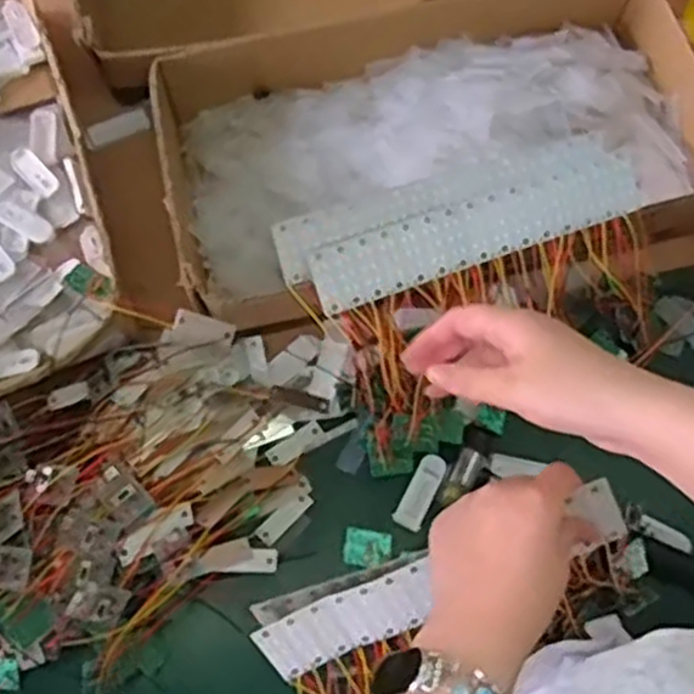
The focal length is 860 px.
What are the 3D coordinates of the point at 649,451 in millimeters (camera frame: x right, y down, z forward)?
(148, 51, 417)

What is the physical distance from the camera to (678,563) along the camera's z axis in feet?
2.09

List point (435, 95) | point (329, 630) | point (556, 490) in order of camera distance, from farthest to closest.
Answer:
point (435, 95), point (329, 630), point (556, 490)

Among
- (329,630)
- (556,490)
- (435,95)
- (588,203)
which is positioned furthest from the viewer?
(435,95)

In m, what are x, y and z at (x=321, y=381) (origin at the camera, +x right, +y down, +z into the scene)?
(-0.019, 0.026, 0.657)

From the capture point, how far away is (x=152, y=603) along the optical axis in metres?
0.60

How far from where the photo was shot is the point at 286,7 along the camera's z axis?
2.561ft

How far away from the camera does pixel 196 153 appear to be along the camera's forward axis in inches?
27.64

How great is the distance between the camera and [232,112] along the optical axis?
2.336 ft

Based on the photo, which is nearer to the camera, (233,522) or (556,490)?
(556,490)

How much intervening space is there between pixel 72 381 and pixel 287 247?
0.20 meters

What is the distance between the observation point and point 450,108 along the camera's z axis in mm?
692

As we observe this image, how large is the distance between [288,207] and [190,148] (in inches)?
4.11

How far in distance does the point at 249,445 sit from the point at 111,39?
1.303ft

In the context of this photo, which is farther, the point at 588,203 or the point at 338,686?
the point at 588,203

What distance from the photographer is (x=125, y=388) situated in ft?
2.07

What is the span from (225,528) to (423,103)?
369 mm

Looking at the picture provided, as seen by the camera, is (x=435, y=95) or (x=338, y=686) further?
(x=435, y=95)

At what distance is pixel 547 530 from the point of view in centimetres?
44.0

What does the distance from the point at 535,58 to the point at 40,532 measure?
53.5cm

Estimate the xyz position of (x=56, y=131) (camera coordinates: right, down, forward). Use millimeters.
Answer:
(-239, -177, 709)

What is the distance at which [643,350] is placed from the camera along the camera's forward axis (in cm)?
67.8

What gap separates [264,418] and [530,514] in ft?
0.86
